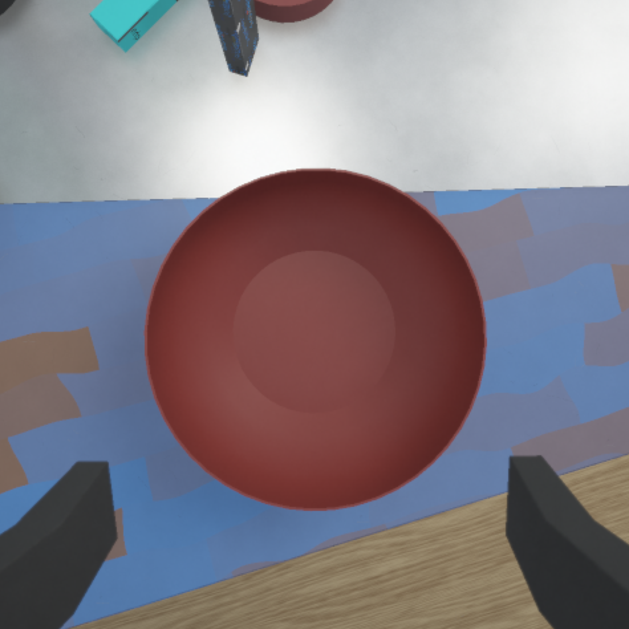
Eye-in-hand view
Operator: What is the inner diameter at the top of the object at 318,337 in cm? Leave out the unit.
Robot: 20.2
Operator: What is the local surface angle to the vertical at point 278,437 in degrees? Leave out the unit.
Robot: 51
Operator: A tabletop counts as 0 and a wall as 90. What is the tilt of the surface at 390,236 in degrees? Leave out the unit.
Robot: 44
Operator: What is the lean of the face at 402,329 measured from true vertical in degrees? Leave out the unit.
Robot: 59
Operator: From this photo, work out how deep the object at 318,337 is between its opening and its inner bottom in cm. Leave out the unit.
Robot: 6.5
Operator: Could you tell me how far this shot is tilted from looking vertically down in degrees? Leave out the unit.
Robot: 2
